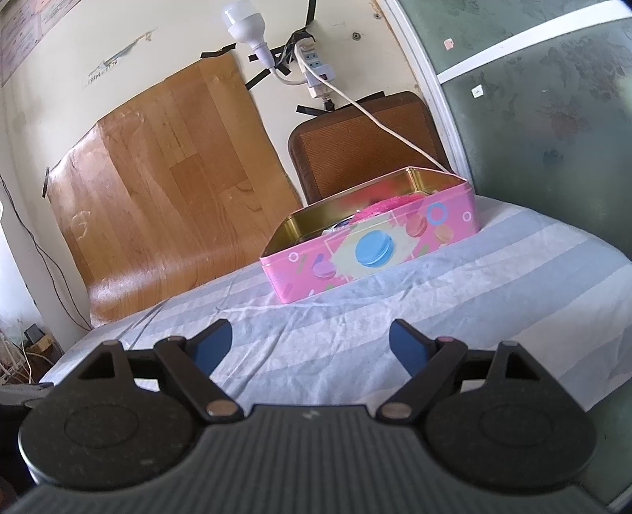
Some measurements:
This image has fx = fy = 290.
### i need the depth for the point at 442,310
242 mm

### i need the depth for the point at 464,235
342 mm

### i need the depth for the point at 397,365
209 mm

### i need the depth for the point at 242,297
481 mm

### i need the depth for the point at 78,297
794 mm

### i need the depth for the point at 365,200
646 mm

